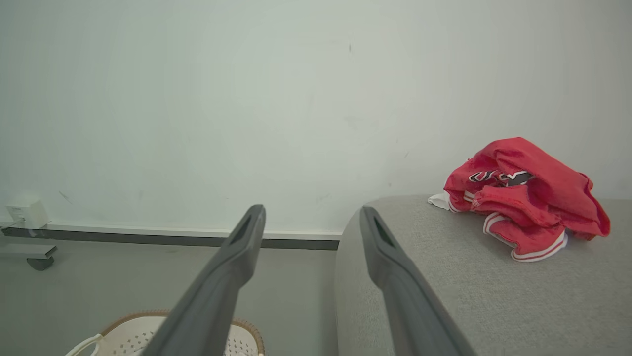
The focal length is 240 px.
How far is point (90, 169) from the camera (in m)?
0.700
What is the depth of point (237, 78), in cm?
58.1
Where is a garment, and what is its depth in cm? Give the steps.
Position in the image: (512, 184)
Edges: (502, 241), (556, 160)
Size in pixels = sqrt((556 - 502)**2 + (241 - 160)**2) = 97 px
Physical size ~ 11.2 cm
Distance from the camera = focal length * physical size / size in pixels = 240 * 11.2 / 97 = 27.7 cm
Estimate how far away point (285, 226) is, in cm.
79.2
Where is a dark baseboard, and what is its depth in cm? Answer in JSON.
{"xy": [207, 241], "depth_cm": 81.6}
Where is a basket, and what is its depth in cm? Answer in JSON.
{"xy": [124, 339], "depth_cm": 42.7}
